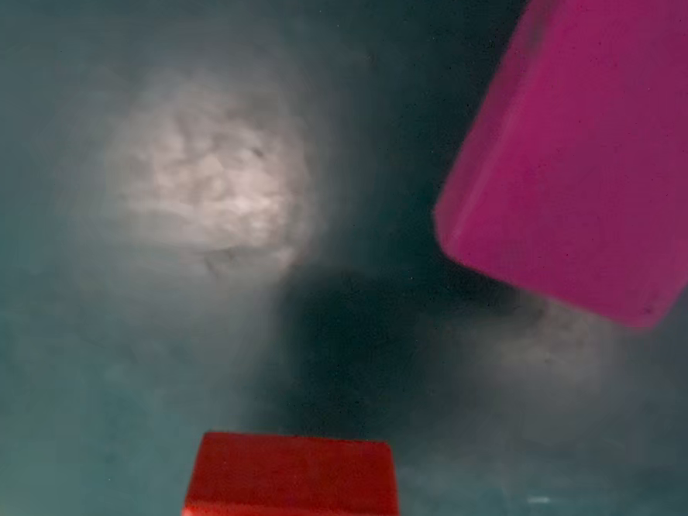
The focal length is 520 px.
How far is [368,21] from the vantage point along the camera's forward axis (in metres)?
0.074

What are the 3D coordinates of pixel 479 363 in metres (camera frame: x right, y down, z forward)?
(0.024, 0.018, 0.096)

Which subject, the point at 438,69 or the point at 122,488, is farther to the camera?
the point at 122,488

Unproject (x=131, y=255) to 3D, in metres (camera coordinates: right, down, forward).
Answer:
(-0.040, 0.000, 0.094)

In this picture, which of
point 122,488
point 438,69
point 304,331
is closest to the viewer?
point 438,69

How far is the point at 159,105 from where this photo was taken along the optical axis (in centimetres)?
8.2

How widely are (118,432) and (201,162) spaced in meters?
0.070

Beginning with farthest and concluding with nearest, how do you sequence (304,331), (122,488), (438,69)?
(122,488), (304,331), (438,69)

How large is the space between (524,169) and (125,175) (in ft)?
0.205

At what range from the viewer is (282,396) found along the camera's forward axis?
105 mm

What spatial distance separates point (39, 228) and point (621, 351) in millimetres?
106

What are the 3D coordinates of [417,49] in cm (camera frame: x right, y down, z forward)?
(0.9, -2.6, 7.5)

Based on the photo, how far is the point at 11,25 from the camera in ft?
0.259

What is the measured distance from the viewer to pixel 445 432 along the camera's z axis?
10.4cm

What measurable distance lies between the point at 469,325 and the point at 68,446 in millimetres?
102

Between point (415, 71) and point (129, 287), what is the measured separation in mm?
63

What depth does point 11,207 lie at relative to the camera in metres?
0.093

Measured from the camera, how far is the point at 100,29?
0.078 m

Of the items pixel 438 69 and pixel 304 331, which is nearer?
pixel 438 69

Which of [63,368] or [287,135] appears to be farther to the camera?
[63,368]

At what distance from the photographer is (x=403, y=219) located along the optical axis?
0.280 feet

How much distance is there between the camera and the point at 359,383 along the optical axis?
101 mm

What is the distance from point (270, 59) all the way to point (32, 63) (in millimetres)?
40
